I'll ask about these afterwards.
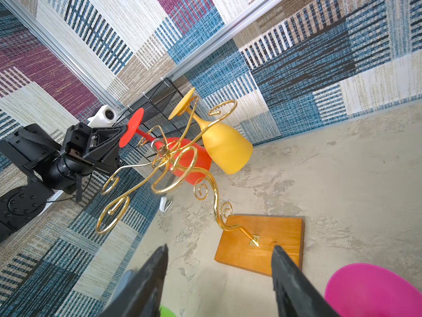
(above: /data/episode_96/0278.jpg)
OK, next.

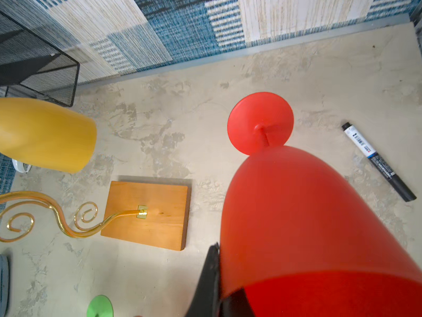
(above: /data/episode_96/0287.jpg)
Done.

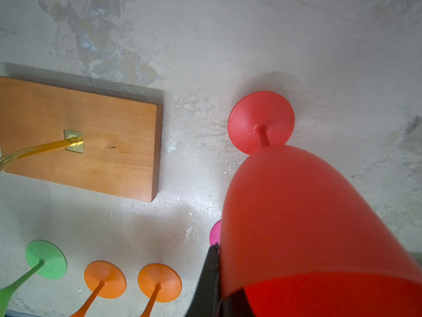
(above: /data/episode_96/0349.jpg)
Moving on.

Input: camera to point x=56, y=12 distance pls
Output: about 21.7 cm
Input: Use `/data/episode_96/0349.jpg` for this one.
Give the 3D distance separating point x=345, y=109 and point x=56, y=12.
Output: about 35.6 cm
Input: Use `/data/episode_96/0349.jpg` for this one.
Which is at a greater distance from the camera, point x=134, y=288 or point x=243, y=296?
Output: point x=134, y=288
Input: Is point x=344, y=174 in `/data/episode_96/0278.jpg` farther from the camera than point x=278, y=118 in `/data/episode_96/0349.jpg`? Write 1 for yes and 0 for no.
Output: 1
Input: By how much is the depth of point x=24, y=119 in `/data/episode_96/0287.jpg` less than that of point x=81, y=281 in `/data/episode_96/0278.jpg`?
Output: 47.9 cm
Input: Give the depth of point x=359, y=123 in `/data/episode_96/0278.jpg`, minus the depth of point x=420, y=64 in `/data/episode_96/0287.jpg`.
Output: 17.7 cm
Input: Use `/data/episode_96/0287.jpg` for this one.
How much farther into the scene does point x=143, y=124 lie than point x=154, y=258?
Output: about 9.4 cm
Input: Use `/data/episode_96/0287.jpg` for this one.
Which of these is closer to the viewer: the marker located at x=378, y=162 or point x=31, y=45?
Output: the marker located at x=378, y=162
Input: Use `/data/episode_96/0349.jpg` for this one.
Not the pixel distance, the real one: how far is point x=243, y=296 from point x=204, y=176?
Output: about 18.5 cm
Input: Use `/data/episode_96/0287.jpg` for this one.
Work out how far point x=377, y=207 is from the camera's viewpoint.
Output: about 28.1 cm
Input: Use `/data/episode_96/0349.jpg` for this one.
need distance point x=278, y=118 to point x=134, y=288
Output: about 34.6 cm
